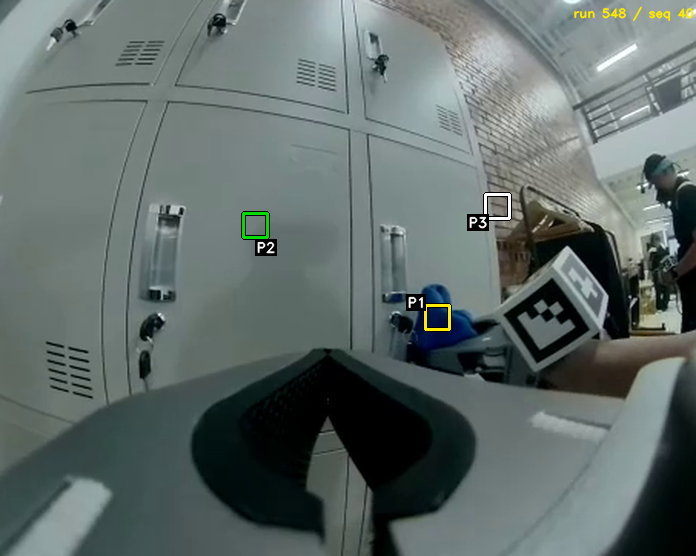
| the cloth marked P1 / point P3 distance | 51.7 inches |
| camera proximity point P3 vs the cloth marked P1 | the cloth marked P1 |
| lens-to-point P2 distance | 9.9 inches |
